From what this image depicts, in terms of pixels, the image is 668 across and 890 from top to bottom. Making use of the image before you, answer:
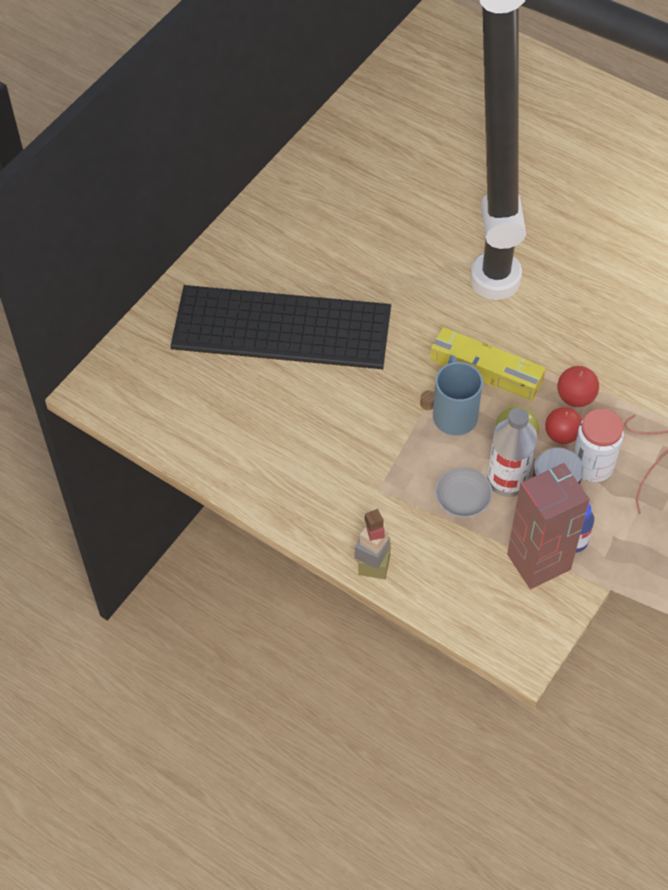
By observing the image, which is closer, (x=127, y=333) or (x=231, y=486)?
(x=231, y=486)

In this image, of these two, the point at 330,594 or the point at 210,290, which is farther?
the point at 330,594

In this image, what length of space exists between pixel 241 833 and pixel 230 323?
1037 mm

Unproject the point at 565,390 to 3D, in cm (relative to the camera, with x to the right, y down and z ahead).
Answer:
(37.3, -8.7, 248.9)

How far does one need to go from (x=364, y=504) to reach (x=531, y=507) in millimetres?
333

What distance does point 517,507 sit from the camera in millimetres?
2254

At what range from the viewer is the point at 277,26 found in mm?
2588

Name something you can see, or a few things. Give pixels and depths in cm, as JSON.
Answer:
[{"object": "cube", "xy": [374, 520], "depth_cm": 224.2}, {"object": "box", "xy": [490, 363], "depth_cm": 252.5}]

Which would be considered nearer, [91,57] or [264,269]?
[264,269]

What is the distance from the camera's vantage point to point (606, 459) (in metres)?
2.39

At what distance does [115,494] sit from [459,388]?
79.1cm

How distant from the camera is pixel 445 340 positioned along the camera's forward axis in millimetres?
2551

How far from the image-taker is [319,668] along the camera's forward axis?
3182mm

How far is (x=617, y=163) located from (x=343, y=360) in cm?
66.7

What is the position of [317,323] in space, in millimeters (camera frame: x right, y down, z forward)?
(-27, -204, 2601)

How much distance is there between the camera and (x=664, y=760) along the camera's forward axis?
3.07 m

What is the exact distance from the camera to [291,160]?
2817mm

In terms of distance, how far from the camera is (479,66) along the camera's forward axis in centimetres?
293.8
